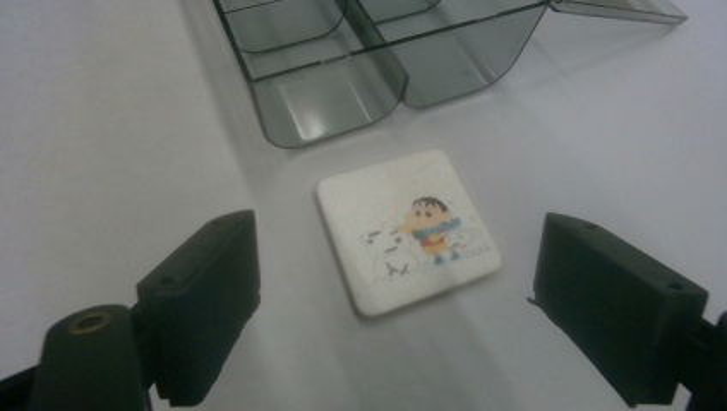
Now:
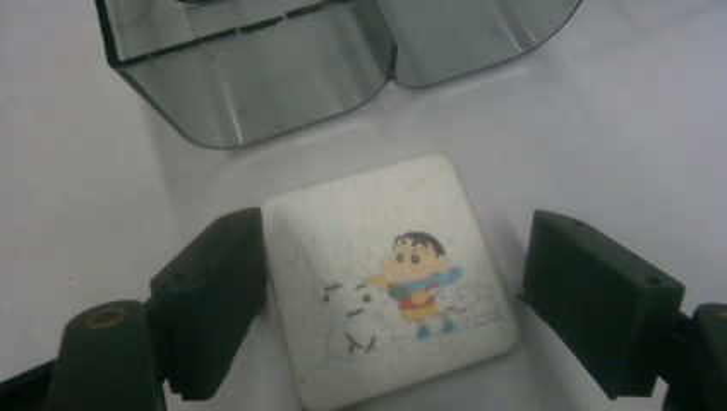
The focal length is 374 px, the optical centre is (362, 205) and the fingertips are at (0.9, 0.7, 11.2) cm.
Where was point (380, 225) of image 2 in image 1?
[402, 193]
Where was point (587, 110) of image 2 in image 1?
[534, 122]
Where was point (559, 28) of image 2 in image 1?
[510, 68]
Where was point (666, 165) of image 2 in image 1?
[592, 157]
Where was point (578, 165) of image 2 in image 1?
[533, 157]
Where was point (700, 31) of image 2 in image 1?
[601, 72]
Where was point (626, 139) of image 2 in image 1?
[563, 140]
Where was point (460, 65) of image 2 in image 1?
[446, 93]
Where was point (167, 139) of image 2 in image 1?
[242, 143]
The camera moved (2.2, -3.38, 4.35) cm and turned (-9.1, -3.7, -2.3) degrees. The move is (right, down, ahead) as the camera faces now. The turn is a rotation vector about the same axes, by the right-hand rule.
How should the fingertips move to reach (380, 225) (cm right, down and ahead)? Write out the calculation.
In image 1: (402, 193)
Lens distortion: small
Without the rotation = (402, 193) rotated by (9.1, 3.7, 2.3) degrees = (429, 134)
Parallax in y = 134 - 225 = -91 px
Pixels from centre = 134 - 205 = -71 px
Depth = (focal length * move down - pixels from centre * move ahead) / parallax = (374 * (-3.38) - (-71) * 4.35) / (-91) = (-1264.12 - (-308.85)) / (-91) = -955.27 / (-91) = 10.5 cm
Right of the camera = (x - centre x) * depth / focal length = (380 - 362) * 10.5 / 374 = 0.5 cm
Down from the camera = (y - centre y) * depth / focal length = (225 - 205) * 10.5 / 374 = 0.6 cm
Offset = (right, down, depth) - fingertips = (0.5, 0.6, 10.5) - (0.9, 0.7, 11.2) = (-0.4, -0.1, -0.7) cm
Would the fingertips close on that exact spot? yes
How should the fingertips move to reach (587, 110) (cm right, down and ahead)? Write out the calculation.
In image 1: (534, 122)
Lens distortion: small
Without the rotation = (534, 122) rotated by (9.1, 3.7, 2.3) degrees = (579, 61)
Parallax in y = 61 - 110 = -49 px
Pixels from centre = 61 - 205 = -144 px
Depth = (focal length * move down - pixels from centre * move ahead) / parallax = (374 * (-3.38) - (-144) * 4.35) / (-49) = (-1264.12 - (-626.4)) / (-49) = -637.72 / (-49) = 13.0 cm
Right of the camera = (x - centre x) * depth / focal length = (587 - 362) * 13.0 / 374 = 7.8 cm
Down from the camera = (y - centre y) * depth / focal length = (110 - 205) * 13.0 / 374 = -3.3 cm
Offset = (right, down, depth) - fingertips = (7.8, -3.3, 13.0) - (0.9, 0.7, 11.2) = (6.9, -4.0, 1.8) cm
Would the fingertips close on that exact spot? no
